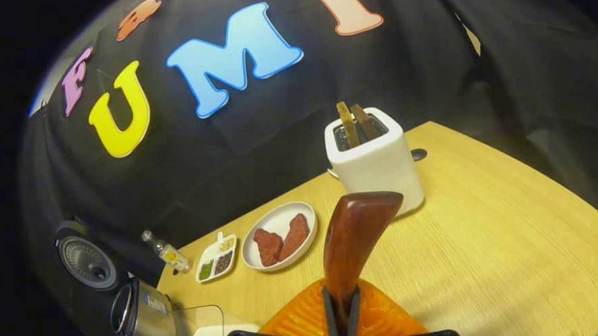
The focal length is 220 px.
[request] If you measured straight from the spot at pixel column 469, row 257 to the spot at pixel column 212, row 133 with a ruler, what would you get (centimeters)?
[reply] Somewhere around 72.4cm.
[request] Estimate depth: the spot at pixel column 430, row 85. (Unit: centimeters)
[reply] It's about 56.4cm away.
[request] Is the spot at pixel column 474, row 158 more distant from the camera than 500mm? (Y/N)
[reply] N.
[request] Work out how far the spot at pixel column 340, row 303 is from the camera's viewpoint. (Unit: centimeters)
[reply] The depth is 9.5cm.
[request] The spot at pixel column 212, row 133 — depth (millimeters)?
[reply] Estimated at 649mm.
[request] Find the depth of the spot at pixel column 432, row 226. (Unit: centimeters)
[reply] Roughly 27.6cm from the viewpoint.
